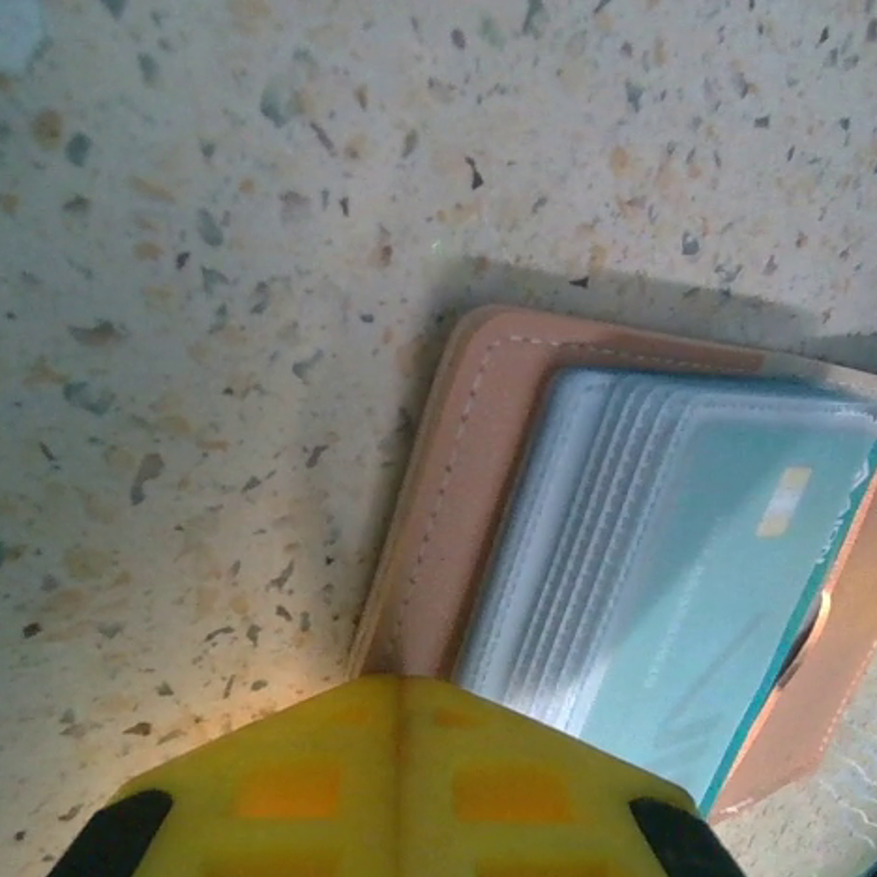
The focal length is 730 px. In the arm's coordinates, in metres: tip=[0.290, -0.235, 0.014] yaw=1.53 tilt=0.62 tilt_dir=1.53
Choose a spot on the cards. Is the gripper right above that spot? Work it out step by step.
Cards: at (707, 583)
Where the gripper would land: (378, 695)
Offset right in the image ≈ 0.043 m
Offset up in the image ≈ 0.011 m
Image right, in the arm's axes = (cos(yaw), sin(yaw)) = (cos(1.53), sin(1.53)) = (0.041, 0.999)
Image up, in the arm's axes = (-sin(yaw), cos(yaw)) = (-0.999, 0.041)
Move = offset right * image right + offset up * image up = 0.043 * (0.041, 0.999) + 0.011 * (-0.999, 0.041) = (-0.009, 0.043) m
New position = tip + move = (0.290, -0.235) + (-0.009, 0.043) = (0.281, -0.192) m
Length of the move = sqrt((-0.009)^2 + 0.043^2) = 0.044 m
Lined up (within 0.02 m)? 0.044 >= 0.02, so no
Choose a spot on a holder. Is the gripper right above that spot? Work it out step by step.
Holder: at (473, 450)
Where the gripper would land: (378, 695)
Offset right in the image ≈ 0.010 m
Offset up in the image ≈ 0.035 m
Image right, in the arm's axes = (cos(yaw), sin(yaw)) = (cos(1.53), sin(1.53)) = (0.041, 0.999)
Image up, in the arm's axes = (-sin(yaw), cos(yaw)) = (-0.999, 0.041)
Move = offset right * image right + offset up * image up = 0.010 * (0.041, 0.999) + 0.035 * (-0.999, 0.041) = (-0.035, 0.011) m
New position = tip + move = (0.290, -0.235) + (-0.035, 0.011) = (0.255, -0.224) m
Length of the move = sqrt((-0.035)^2 + 0.011^2) = 0.037 m
Lined up (within 0.02 m)? 0.037 >= 0.02, so no
